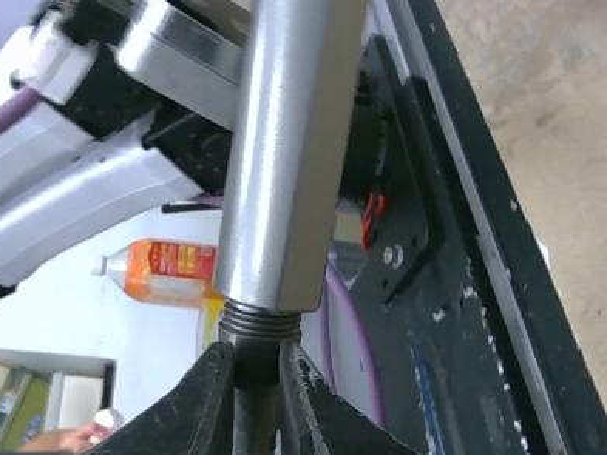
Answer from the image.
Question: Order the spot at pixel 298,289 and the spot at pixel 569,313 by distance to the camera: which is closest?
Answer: spot at pixel 298,289

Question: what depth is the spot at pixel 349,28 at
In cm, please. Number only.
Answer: 13

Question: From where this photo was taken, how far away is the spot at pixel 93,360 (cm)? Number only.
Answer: 204

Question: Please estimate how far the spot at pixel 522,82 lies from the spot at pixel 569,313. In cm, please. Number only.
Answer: 11

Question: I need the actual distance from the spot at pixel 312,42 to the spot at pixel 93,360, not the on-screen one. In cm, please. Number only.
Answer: 211

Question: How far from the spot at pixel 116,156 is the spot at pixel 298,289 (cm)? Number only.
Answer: 25

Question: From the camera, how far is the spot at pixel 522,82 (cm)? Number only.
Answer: 29

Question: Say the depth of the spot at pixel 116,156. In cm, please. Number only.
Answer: 35

